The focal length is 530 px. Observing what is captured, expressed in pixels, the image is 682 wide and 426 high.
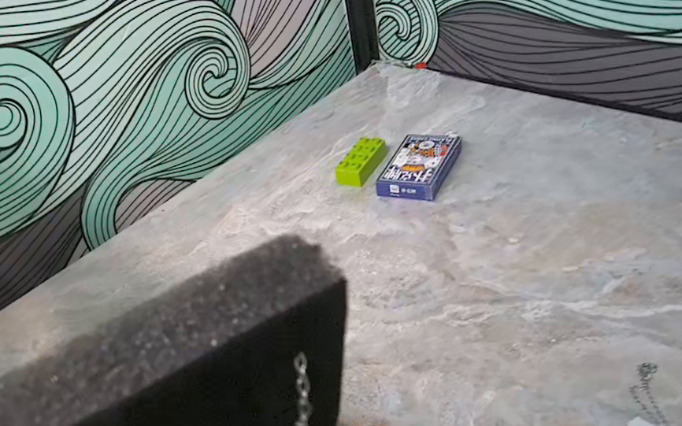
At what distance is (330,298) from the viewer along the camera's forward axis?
0.080 m

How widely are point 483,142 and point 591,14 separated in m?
0.157

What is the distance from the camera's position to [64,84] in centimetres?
63.3

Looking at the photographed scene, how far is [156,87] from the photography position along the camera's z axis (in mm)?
727

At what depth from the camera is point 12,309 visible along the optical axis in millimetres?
574

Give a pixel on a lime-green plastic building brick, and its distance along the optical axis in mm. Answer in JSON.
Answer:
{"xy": [359, 161], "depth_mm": 672}

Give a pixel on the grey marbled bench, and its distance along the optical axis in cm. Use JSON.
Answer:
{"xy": [646, 247], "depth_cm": 52.1}

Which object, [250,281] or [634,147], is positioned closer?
[250,281]

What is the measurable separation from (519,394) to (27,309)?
52.2 centimetres

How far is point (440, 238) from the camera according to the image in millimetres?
568

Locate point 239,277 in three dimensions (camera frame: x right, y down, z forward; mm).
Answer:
(-15, 9, 77)

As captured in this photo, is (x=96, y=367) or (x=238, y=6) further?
(x=238, y=6)

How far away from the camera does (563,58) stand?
2.416 ft

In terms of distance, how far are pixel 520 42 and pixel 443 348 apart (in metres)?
0.437

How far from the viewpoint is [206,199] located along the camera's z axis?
2.265ft

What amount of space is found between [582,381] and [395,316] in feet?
0.457

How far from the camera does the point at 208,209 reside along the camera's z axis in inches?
26.43

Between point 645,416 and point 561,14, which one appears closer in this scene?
point 645,416

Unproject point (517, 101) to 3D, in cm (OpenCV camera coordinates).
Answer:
(19.2, -11.7, 73.7)
